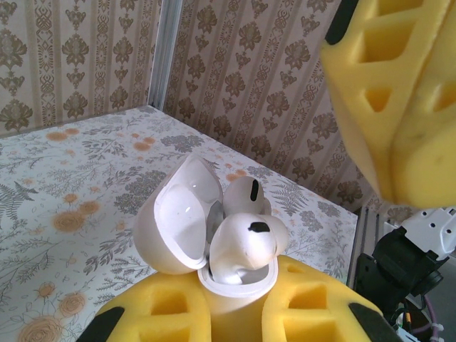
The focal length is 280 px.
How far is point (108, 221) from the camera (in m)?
0.46
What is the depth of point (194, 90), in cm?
88.0
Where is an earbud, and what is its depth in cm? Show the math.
Position in the image: (247, 240)
Opposite edges: (249, 213), (249, 270)
Span in pixels = 270 − 213 = 57 px
Actual span ≈ 1.5 cm
Distance from the camera = focal length × actual span ÷ span in pixels = 280 × 1.5 ÷ 57 = 7.4 cm
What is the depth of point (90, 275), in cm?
37.2
